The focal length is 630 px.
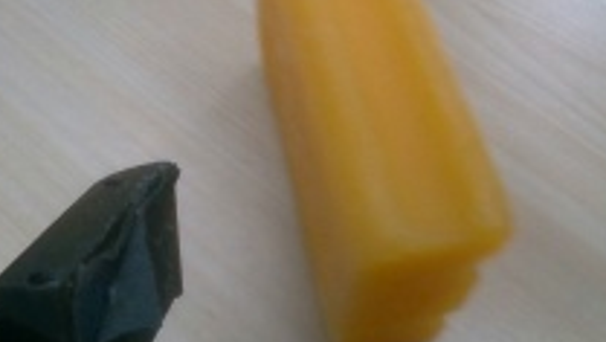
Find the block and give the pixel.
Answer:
[363,99]

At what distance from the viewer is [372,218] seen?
11.8 centimetres

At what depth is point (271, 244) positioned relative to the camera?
0.18 meters

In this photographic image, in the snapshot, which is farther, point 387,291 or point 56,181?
point 56,181

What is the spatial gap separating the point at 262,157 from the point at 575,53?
0.12m

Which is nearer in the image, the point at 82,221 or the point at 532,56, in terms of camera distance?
the point at 82,221

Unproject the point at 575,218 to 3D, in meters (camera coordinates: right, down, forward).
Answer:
(0.085, 0.015, 0.192)

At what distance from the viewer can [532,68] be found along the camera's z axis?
0.726ft

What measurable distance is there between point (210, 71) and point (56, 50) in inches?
2.03

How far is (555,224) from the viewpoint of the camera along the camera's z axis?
0.624 ft

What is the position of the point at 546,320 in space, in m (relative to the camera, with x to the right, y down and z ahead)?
(0.069, 0.042, 0.175)

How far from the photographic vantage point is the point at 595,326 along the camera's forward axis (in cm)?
17.5

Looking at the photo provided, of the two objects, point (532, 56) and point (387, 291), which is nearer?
point (387, 291)

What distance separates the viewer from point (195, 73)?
0.21 m

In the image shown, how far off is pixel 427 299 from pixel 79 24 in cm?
15.4

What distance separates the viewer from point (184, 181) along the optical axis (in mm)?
192

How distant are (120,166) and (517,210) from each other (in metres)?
0.12

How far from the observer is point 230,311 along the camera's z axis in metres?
0.17
